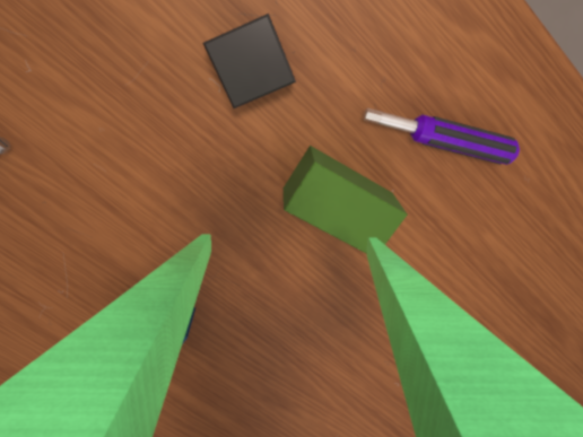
Within 20mm, is the end effector aimed at the box at (341,201)? (Y/N)
Answer: N.
Within 50mm, is the end effector aimed at the screwdriver at (451,136)? (Y/N)
Answer: N.
Within 25mm, is the end effector aimed at point (371,192)? (Y/N)
Answer: N.
Within 40mm, is the end effector aimed at the cube at (250,61)? (Y/N)
Answer: N.
Fingertips to point (364,436), what's the distance? In mm, please.
Answer: 315mm.
